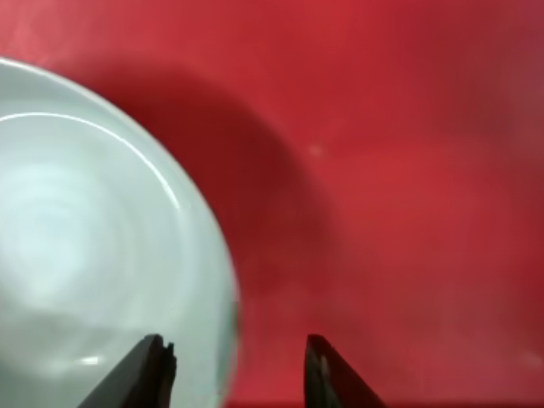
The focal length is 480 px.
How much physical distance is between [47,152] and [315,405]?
9.5cm

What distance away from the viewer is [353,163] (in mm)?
147

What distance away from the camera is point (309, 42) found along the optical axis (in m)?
0.136

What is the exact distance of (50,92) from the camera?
0.111 m

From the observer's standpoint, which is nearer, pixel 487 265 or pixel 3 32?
pixel 3 32

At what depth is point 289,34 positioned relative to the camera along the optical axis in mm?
135

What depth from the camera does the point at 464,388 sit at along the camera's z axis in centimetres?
17.3

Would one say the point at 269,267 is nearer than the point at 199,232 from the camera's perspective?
No

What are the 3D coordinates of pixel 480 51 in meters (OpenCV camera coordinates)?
(0.060, -0.044, 0.139)

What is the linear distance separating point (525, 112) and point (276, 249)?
85 mm

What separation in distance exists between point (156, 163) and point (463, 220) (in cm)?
9.6

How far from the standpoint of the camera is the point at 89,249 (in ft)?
0.444

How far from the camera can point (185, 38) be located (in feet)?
0.437

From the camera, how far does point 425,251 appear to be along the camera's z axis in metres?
0.156

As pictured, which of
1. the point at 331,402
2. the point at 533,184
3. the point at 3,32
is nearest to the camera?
the point at 331,402

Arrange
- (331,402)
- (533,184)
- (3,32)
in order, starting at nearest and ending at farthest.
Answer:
(331,402) < (3,32) < (533,184)

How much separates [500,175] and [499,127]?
0.049ft

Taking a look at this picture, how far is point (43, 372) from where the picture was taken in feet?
0.455

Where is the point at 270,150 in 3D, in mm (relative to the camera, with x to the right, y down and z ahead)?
(-1, -16, 144)

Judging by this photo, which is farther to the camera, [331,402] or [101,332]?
[101,332]

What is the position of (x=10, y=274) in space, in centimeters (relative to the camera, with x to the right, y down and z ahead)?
(-7.8, 2.1, 13.6)

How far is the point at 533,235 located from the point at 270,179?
0.281ft

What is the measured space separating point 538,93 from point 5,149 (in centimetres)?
15.4
